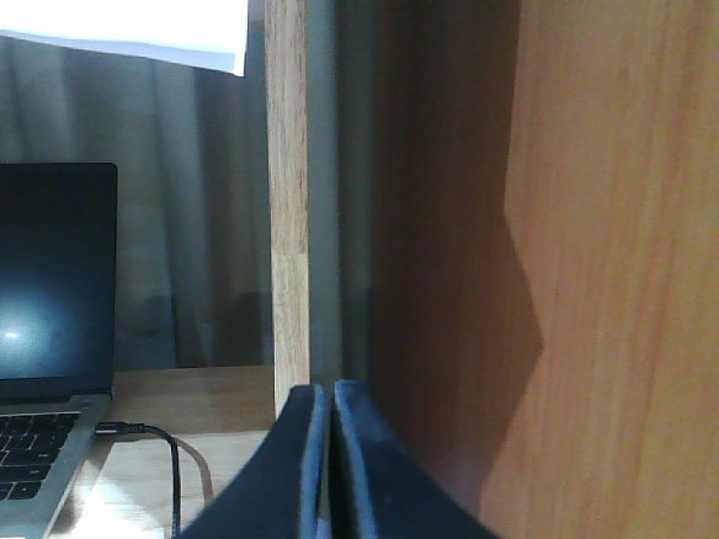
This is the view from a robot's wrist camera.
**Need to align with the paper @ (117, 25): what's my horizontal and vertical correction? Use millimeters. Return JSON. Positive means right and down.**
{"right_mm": -66, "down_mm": -76}

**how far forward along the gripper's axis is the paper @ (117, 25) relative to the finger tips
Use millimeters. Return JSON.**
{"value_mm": 114}

